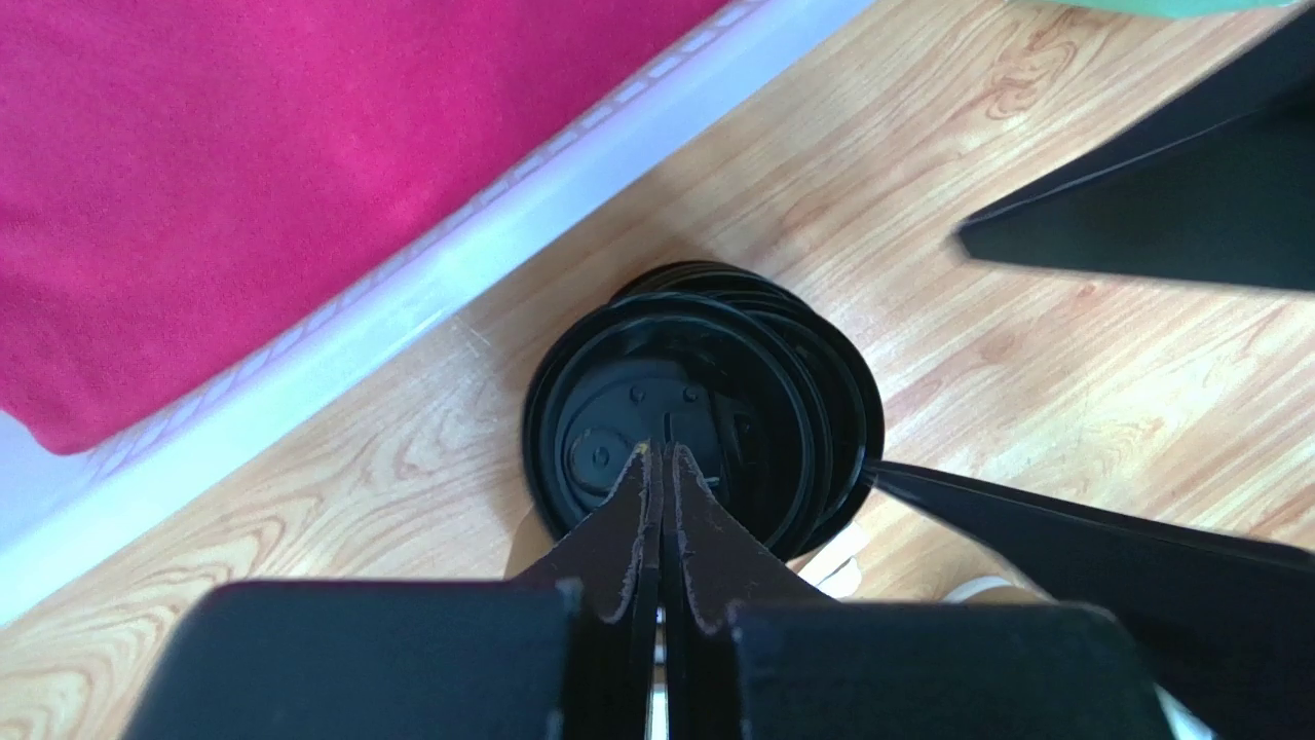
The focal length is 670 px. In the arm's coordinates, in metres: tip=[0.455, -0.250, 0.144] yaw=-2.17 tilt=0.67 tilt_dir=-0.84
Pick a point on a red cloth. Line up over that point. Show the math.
Red cloth: pixel (249, 140)
Spot straight below the gripper: (633, 403)
Error right in the picture ≈ -0.093 m
Error up in the picture ≈ 0.070 m
Picture right, in the arm's axes = (cos(yaw), sin(yaw)) = (cos(-2.17), sin(-2.17)) = (-0.564, -0.826)
Picture up, in the arm's axes = (-sin(yaw), cos(yaw)) = (0.826, -0.564)
Move = error right · picture right + error up · picture up = -0.093 · (-0.564, -0.826) + 0.070 · (0.826, -0.564) = (0.110, 0.037) m
New position = tip + move = (0.455, -0.250) + (0.110, 0.037) = (0.565, -0.213) m
Length of the move = √(0.110² + 0.037²) = 0.116 m
Lined up already (within 0.02 m)? 0.116 ≥ 0.02, so no
